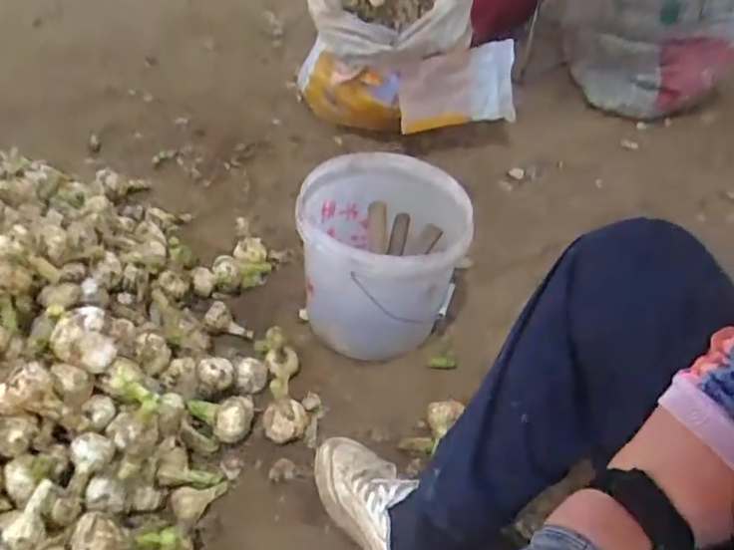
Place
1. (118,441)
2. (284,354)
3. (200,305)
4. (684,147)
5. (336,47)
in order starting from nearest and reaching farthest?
(118,441)
(284,354)
(200,305)
(336,47)
(684,147)

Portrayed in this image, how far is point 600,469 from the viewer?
0.549m

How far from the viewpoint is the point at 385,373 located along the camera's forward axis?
0.897m

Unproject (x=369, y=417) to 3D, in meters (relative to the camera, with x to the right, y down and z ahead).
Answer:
(0.004, 0.203, 0.838)

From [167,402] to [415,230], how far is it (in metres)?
0.425

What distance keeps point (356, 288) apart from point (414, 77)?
0.534m

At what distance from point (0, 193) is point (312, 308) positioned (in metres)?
0.481

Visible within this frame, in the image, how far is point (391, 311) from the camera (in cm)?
79.5

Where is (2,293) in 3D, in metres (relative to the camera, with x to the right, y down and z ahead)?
(-0.446, 0.023, 0.724)

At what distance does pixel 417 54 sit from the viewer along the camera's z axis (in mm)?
1071

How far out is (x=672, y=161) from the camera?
4.659 ft

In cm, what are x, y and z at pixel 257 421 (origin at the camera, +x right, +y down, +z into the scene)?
(-15.2, 20.5, 82.4)

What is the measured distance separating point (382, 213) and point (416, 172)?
10.3cm

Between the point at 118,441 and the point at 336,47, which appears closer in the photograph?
the point at 118,441

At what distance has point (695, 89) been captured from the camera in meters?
1.397

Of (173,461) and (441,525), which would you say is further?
(173,461)

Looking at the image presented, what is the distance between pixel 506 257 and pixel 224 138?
0.658 meters

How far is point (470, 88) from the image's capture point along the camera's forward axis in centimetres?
117.1

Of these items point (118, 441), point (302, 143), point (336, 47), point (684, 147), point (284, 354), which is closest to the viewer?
point (118, 441)

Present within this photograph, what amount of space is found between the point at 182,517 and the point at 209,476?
0.064m

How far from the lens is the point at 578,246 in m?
0.531

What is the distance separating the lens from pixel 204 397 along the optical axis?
0.812m

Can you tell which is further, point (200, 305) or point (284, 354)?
point (200, 305)
